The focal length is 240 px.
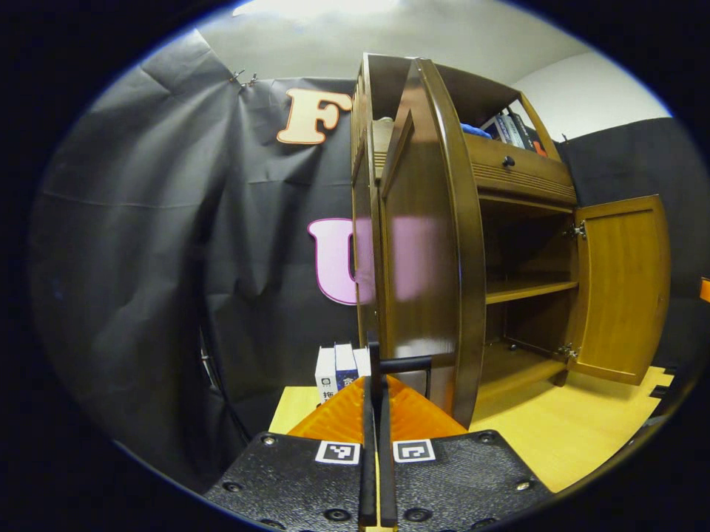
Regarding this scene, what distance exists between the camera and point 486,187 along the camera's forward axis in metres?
0.353

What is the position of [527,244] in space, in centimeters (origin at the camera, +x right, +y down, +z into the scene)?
(54.7, -8.2, 60.6)

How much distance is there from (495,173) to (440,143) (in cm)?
33.9

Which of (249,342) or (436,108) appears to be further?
(249,342)

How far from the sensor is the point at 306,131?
0.661 m

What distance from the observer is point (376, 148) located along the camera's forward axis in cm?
34.0

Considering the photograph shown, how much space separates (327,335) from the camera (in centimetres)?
69.7

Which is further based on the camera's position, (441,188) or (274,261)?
(274,261)

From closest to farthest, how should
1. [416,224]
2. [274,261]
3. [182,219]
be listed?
[416,224] → [182,219] → [274,261]

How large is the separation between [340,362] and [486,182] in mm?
450

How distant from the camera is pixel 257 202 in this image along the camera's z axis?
622 millimetres

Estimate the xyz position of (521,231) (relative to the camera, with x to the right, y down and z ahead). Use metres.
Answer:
(0.542, -0.132, 0.627)

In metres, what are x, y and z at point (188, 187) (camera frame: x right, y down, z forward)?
(-0.380, -0.200, 0.407)

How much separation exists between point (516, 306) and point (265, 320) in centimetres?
84.1

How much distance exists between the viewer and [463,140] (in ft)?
0.377

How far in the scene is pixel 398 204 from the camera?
0.244 metres

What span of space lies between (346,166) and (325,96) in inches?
14.67

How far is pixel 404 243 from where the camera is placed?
22.9 centimetres

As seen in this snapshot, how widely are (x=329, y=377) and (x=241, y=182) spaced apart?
60.8cm

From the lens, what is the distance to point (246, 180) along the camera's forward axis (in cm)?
60.8

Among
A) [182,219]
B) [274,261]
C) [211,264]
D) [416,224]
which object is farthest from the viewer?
[274,261]

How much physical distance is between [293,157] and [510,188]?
616 mm

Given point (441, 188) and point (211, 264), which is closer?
point (441, 188)
